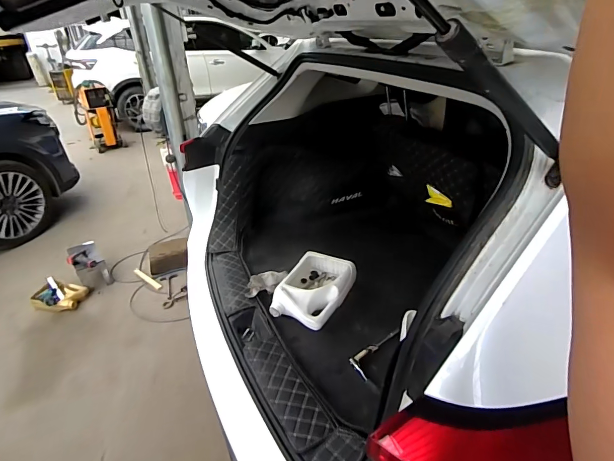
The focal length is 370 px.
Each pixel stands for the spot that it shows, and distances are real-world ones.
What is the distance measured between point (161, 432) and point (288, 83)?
1657 millimetres

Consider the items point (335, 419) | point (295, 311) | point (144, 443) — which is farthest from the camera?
point (144, 443)

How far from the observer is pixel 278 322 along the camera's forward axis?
3.987 ft

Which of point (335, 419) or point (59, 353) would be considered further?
point (59, 353)

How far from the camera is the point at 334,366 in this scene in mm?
1047

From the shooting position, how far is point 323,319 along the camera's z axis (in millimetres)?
1164

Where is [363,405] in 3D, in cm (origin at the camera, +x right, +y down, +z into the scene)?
(13.8, 43.3, 91.0)

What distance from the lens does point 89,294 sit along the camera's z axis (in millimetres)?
2500

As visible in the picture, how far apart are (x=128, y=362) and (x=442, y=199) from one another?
5.824ft

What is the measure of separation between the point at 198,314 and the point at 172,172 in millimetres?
1470

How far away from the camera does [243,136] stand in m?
1.42

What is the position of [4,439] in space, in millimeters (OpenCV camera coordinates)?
(-1378, 951, 1680)

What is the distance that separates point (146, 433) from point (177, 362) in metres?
0.35

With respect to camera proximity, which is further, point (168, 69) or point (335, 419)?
point (168, 69)

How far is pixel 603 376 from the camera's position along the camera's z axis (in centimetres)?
17.9

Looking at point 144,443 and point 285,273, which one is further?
point 144,443

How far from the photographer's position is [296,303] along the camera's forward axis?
117.5 centimetres

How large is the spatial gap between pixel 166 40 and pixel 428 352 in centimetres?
230.1

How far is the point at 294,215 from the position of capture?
1.66 metres

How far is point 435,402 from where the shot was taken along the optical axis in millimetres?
438

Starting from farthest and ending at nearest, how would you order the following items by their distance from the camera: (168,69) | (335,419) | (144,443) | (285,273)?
(168,69) > (144,443) > (285,273) > (335,419)

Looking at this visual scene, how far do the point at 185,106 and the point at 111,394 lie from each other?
172.1cm

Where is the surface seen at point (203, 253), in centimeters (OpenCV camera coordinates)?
(-43.6, 9.6, 154.5)
